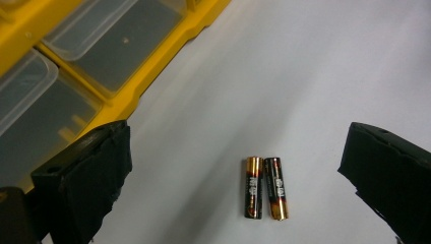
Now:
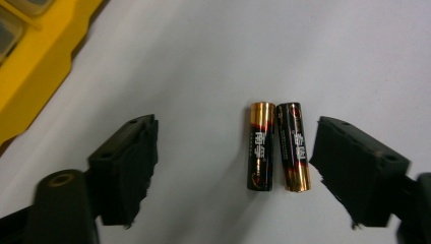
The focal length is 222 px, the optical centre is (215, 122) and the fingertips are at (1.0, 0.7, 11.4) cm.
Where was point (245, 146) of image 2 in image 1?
[243, 187]
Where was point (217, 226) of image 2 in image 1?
out of view
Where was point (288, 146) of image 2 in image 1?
[272, 187]
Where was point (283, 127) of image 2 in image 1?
[268, 174]
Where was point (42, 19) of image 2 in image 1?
[113, 100]
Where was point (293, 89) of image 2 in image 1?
[275, 148]
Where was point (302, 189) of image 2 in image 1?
[282, 218]
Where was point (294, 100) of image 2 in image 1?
[276, 155]
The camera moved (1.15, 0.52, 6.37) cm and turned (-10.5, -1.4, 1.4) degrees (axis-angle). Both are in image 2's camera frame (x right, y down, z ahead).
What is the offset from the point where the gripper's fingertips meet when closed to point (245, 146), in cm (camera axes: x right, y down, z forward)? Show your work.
Match in image 1: (243, 187)
Lens distortion: small
With the camera's turn undone = (243, 187) rotated by (10.5, 1.4, -1.4) degrees = (249, 144)
Disparity in x = 249 - 245 = 4 px, too small to triangulate
Estimated depth: about 13.4 cm
Right of the camera = (x - centre x) * depth / focal length = (245 - 215) * 13.4 / 222 = 1.8 cm
Down from the camera = (y - centre y) * depth / focal length = (146 - 122) * 13.4 / 222 = 1.4 cm
Offset = (right, down, depth) - fingertips = (1.8, 1.4, 13.4) - (1.0, 0.7, 11.4) = (0.8, 0.7, 2.0) cm
Between the fingers? no
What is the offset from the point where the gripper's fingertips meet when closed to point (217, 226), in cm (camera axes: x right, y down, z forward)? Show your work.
Match in image 1: out of view, so can't triangulate
Estimated depth: about 12.9 cm
Right of the camera = (x - centre x) * depth / focal length = (217 - 215) * 12.9 / 222 = 0.1 cm
Down from the camera = (y - centre y) * depth / focal length = (226 - 122) * 12.9 / 222 = 6.0 cm
Offset = (right, down, depth) - fingertips = (0.1, 6.0, 12.9) - (1.0, 0.7, 11.4) = (-0.9, 5.3, 1.5) cm
Between the fingers? no
